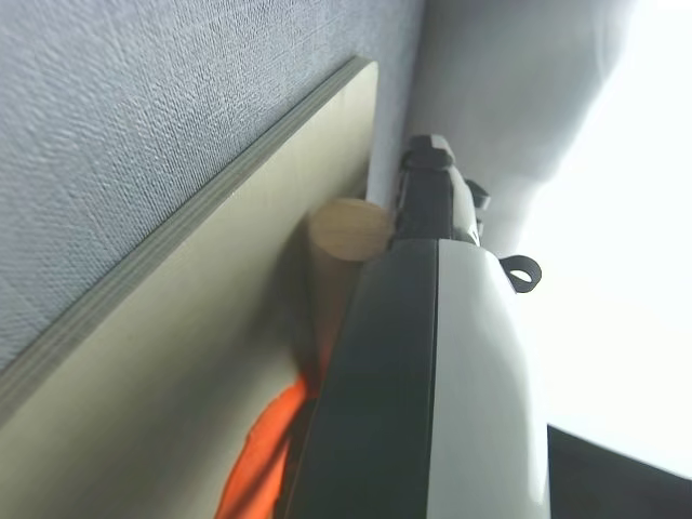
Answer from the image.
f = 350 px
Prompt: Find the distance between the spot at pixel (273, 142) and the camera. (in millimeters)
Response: I'd estimate 85 mm.

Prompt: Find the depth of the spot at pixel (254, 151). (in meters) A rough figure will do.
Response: I'd estimate 0.08 m.

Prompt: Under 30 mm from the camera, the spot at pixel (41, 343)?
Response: no

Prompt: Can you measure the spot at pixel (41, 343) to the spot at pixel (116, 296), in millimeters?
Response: About 11 mm.

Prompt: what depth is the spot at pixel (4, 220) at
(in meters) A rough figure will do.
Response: That's 0.04 m.

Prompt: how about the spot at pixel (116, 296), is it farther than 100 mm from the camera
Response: no

